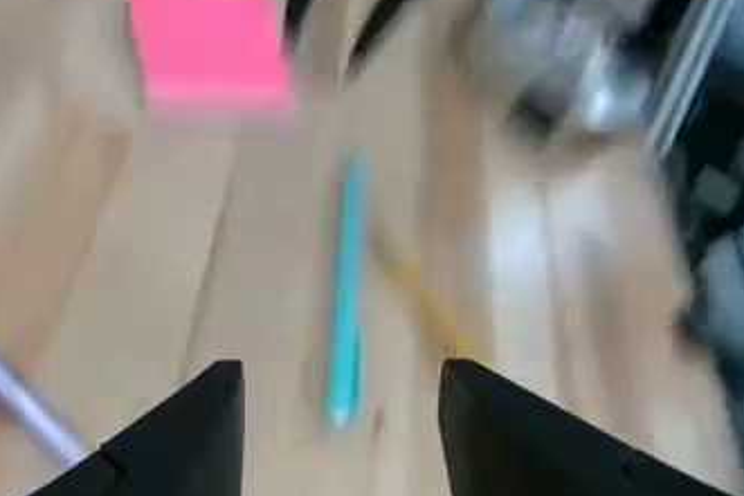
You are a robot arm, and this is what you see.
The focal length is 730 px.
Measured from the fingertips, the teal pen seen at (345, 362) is 17.3 centimetres away.
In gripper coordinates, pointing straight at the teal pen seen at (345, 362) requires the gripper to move down.
